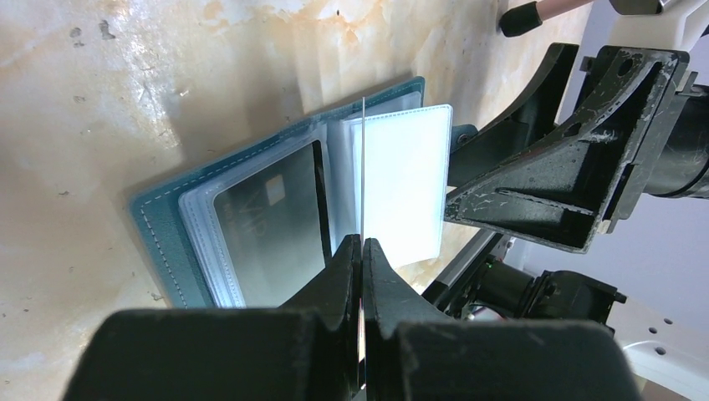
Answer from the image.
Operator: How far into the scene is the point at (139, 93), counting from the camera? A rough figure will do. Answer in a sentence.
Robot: It's roughly 103 mm from the lens.
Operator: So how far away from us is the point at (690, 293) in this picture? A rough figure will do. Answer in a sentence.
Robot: The camera is 594 mm from the point at (690, 293).
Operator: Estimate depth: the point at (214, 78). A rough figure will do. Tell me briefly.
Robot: Close to 118 mm.
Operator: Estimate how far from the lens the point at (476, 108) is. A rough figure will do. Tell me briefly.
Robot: Looks like 294 mm.
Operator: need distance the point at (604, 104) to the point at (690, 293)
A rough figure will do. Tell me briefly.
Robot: Around 643 mm, point to point.
